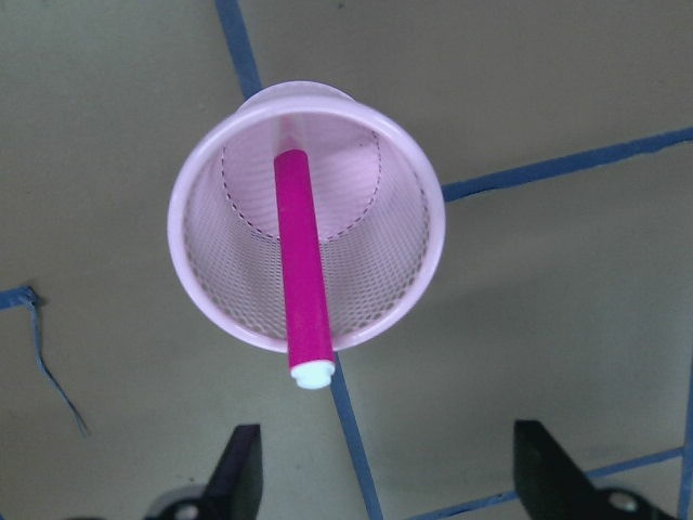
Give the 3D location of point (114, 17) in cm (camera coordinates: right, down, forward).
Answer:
(-10.1, -10.4, 21.6)

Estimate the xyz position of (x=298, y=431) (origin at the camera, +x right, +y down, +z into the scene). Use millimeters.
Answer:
(-32, 110, 324)

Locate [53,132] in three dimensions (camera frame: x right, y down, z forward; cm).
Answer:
(-13.7, -5.9, 23.3)

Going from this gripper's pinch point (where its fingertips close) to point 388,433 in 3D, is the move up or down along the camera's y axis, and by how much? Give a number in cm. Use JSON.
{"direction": "down", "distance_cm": 5.8}

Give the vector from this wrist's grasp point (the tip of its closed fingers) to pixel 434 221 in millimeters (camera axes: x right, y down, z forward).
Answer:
(17, -71, 9)

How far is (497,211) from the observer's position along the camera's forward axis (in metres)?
0.28

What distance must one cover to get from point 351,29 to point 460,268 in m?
0.14

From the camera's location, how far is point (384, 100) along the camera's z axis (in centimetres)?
24.3

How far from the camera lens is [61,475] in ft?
1.04

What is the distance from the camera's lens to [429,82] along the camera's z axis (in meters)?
0.24

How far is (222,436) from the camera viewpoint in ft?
1.05

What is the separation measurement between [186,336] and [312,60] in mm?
164

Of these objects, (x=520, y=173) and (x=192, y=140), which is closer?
(x=192, y=140)

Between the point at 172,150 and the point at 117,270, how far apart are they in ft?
0.24

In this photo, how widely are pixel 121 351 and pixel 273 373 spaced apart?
0.09 metres

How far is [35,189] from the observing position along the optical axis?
0.797ft

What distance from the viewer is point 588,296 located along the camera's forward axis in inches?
12.03

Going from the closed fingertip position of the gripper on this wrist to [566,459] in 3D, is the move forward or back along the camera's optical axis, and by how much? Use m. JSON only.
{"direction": "back", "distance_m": 0.036}

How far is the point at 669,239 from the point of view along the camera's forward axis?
296mm

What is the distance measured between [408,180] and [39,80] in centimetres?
17.2

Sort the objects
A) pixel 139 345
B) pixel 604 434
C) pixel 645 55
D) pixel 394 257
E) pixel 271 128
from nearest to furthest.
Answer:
pixel 394 257, pixel 271 128, pixel 645 55, pixel 139 345, pixel 604 434

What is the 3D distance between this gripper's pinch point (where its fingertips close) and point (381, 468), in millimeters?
205

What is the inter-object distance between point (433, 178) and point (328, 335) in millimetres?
62

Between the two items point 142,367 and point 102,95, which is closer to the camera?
point 102,95

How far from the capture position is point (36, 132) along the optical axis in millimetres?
232

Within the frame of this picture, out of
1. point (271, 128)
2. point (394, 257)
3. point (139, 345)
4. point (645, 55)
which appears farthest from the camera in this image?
point (139, 345)
